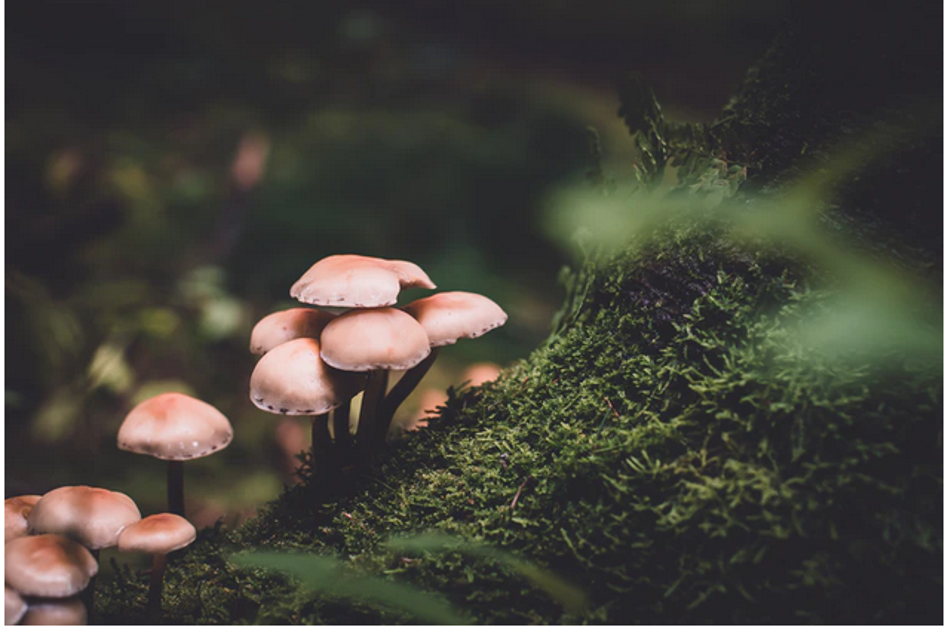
Q1. width of the mushroom stem seen at x=370, y=415?
A1. 0.6cm

Q2. What is the real-world size of the mushroom seen at x=374, y=358 at its longest?
A: 1.9cm B: 0.9cm C: 3.9cm D: 8.3cm
A2. C: 3.9cm

Q3. Could you tell me how long the mushroom cluster seen at x=356, y=350 is in the real world?
A: 3.0cm B: 6.6cm C: 4.5cm D: 2.0cm
A3. B: 6.6cm

Q4. Compared to 6cm, is the tall mushroom seen at x=356, y=294 wider?
A: No B: Yes
A4. A: No

Q5. Any idea how wide the mushroom seen at x=374, y=358 is?
A5. 2.8cm

Q6. Straight-line distance, the mushroom seen at x=374, y=358 to the mushroom stem seen at x=370, y=415?
A: 8.2cm B: 1.8cm C: 17.3cm D: 3.9cm
A6. D: 3.9cm

